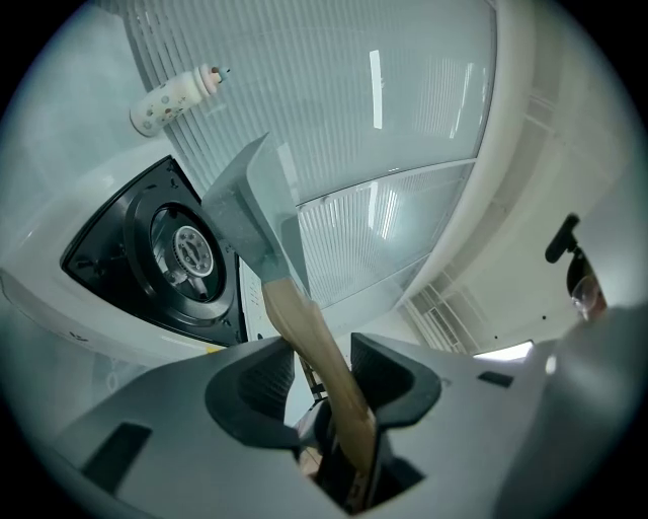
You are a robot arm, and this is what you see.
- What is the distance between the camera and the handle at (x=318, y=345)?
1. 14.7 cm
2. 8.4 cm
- 2
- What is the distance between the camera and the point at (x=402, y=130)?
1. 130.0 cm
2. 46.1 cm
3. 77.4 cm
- 2
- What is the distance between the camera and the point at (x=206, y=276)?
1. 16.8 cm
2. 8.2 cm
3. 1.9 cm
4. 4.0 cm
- 1
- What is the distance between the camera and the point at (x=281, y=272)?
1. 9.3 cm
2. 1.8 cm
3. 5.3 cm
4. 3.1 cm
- 1
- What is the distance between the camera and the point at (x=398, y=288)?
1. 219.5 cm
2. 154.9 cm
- 1
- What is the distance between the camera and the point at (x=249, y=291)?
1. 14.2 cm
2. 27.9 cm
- 2
